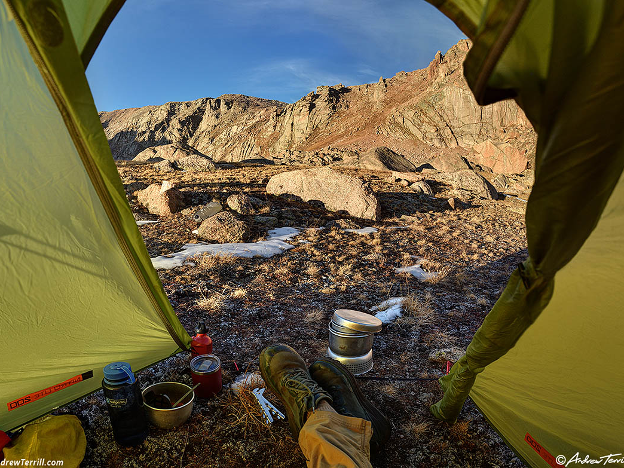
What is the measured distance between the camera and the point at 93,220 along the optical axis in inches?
100

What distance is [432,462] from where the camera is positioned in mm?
2381

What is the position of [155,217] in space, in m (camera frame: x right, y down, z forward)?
(-3.90, -0.41, 8.69)

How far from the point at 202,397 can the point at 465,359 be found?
6.74 feet

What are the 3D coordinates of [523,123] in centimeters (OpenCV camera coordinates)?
(1486, -776, 2448)

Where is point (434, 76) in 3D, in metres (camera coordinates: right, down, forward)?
(11.66, -15.02, 33.30)

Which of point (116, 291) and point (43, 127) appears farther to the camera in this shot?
point (116, 291)

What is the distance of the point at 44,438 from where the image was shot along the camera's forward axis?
2.11 m

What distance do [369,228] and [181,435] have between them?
671 centimetres

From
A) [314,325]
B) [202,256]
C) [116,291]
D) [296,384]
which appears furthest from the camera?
[202,256]

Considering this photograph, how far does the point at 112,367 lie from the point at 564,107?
2.62 metres

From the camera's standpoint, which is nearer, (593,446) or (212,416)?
(593,446)

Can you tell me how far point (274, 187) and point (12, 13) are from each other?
8901 millimetres

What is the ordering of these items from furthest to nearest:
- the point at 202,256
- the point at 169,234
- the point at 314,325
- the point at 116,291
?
1. the point at 169,234
2. the point at 202,256
3. the point at 314,325
4. the point at 116,291

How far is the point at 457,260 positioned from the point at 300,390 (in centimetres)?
532

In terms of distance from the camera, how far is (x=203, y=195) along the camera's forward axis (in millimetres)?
9939

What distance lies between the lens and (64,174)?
7.70ft

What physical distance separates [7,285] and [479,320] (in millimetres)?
4770

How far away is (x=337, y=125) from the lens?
36.5 meters

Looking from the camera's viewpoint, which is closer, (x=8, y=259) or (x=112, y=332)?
(x=8, y=259)

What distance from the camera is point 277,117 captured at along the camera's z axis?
141ft

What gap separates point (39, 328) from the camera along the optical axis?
260 centimetres

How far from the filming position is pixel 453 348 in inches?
147
